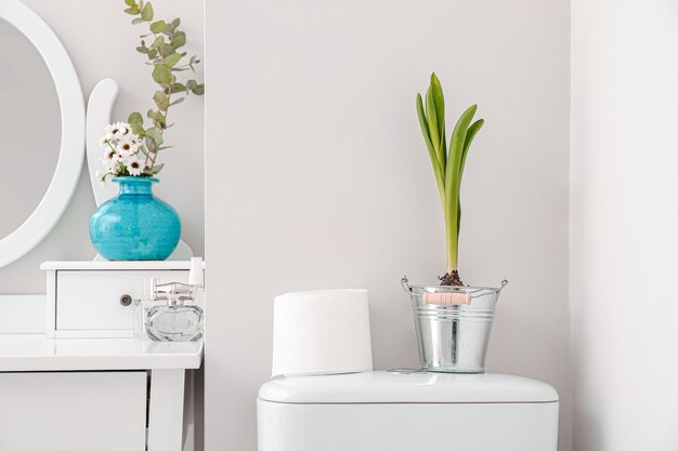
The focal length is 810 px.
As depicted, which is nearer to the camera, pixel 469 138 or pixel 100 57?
pixel 469 138

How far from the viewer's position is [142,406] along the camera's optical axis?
3.88ft

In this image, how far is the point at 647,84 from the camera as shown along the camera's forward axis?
3.27 ft

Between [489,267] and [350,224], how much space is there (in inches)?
9.1

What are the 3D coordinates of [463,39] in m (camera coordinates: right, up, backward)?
(0.20, 0.30, -1.30)

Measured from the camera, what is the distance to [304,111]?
1.29m

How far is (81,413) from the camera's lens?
1182 millimetres

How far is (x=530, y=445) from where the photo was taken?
1080 mm

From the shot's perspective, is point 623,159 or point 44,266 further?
point 44,266

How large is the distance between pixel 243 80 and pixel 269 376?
47 cm

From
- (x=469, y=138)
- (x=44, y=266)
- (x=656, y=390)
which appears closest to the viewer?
(x=656, y=390)

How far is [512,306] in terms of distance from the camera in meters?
1.29

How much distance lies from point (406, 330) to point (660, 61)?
1.84ft

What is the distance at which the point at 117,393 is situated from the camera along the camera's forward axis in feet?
3.88

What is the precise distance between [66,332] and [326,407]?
0.77 metres

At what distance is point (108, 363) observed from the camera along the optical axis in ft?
3.83

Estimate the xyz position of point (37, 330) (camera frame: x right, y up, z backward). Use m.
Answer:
(-0.67, -0.23, -1.80)

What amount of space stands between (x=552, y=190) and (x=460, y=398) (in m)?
0.40

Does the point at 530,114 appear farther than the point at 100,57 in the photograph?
No

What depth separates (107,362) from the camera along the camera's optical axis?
117 cm

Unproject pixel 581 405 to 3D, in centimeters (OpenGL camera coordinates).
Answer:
(37, -28, -125)

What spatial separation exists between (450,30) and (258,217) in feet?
1.41

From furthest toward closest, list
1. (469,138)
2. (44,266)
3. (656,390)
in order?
(44,266), (469,138), (656,390)
